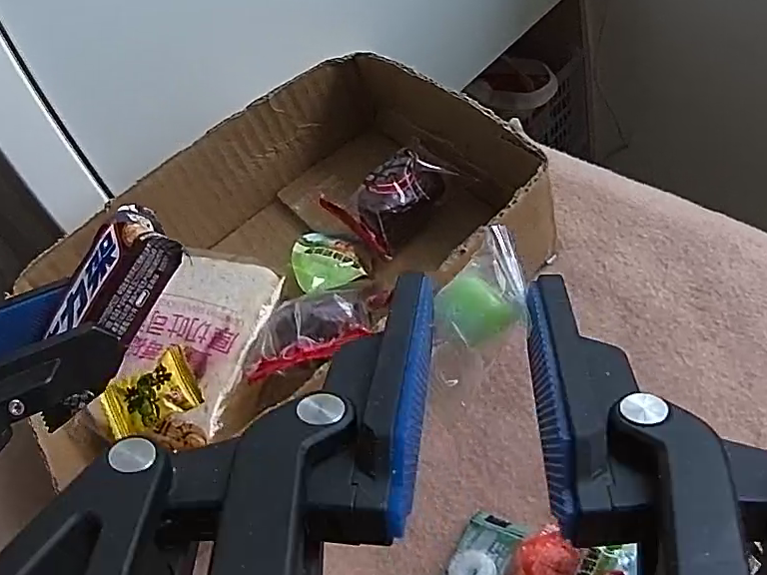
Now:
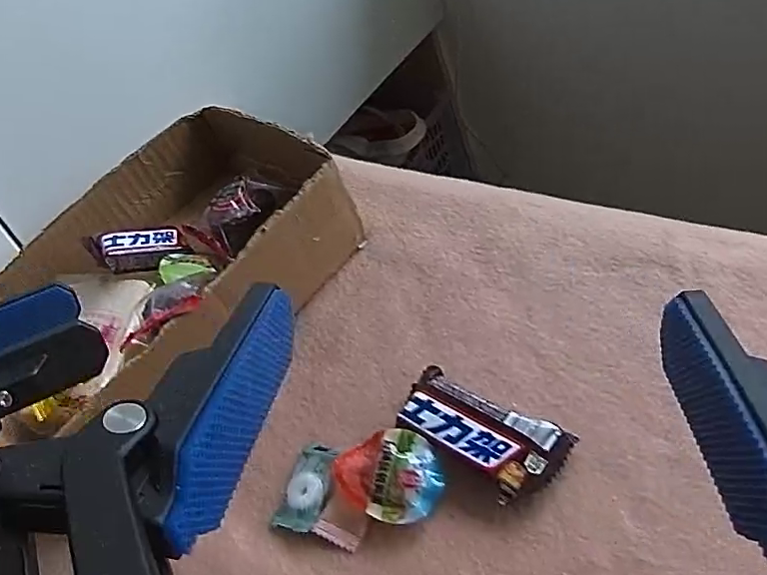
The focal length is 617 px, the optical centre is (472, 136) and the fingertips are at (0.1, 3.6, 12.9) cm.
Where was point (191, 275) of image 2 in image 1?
[341, 280]
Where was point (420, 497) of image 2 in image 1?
out of view
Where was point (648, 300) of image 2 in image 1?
out of view
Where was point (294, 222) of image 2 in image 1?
[498, 233]
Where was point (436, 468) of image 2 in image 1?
[638, 567]
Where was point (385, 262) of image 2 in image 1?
[581, 287]
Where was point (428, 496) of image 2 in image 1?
out of view
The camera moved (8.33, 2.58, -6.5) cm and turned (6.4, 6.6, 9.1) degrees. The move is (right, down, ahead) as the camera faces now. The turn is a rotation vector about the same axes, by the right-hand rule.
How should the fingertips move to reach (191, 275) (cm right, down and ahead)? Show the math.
Match in image 1: (341, 280)
Lens distortion: noticeable, but triangulation still works here
Without the rotation = (341, 280) rotated by (-6.4, -6.6, -9.1) degrees = (291, 387)
Disparity in y = 387 - 275 = 112 px
Pixels from centre = 387 - 136 = 251 px
Depth = (focal length * move down - pixels from centre * move ahead) / disparity = (617 * 2.58 - 251 * (-6.5)) / 112 = (1591.86 - (-1631.5)) / 112 = 3223.36 / 112 = 28.8 cm
Right of the camera: about -14.5 cm
Down from the camera: about 7.1 cm
Offset = (right, down, depth) - fingertips = (-14.5, 7.1, 28.8) - (0.1, 3.6, 12.9) = (-14.6, 3.5, 15.9) cm
Is that point where the fingertips would close? no
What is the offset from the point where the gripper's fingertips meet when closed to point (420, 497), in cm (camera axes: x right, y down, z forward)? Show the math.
Match in image 1: out of view, so can't triangulate
Depth: about 22.1 cm
Right of the camera: about -2.1 cm
Down from the camera: about 14.8 cm
Offset = (right, down, depth) - fingertips = (-2.1, 14.8, 22.1) - (0.1, 3.6, 12.9) = (-2.2, 11.2, 9.2) cm
Is that point where the fingertips would close? no
